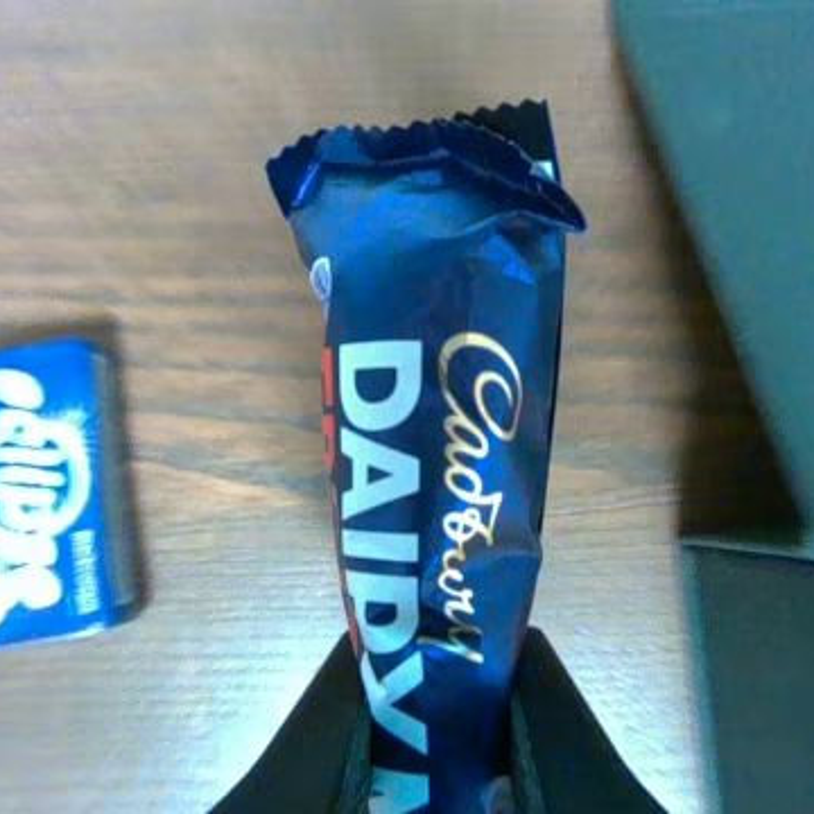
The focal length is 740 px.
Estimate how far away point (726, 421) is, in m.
0.21
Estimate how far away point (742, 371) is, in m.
0.22
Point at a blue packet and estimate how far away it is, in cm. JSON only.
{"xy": [46, 543], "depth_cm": 18.6}
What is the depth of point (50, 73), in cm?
22.7
